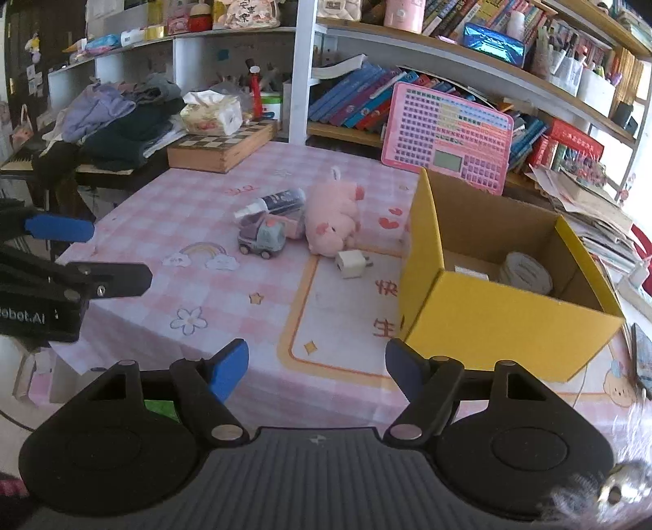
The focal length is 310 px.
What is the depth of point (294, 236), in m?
0.40
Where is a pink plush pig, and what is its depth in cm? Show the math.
Position in the image: (331, 208)
Edges: (305, 208), (359, 215)
Size in pixels = √((359 − 305)² + (215 − 208)²) = 54 px
True size ≈ 6.9 cm
Distance = focal length × true size / size in pixels = 310 × 6.9 / 54 = 39.6 cm
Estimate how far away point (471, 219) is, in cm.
38.5
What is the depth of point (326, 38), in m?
0.73
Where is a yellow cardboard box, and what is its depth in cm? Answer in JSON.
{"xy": [476, 321], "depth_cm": 22.8}
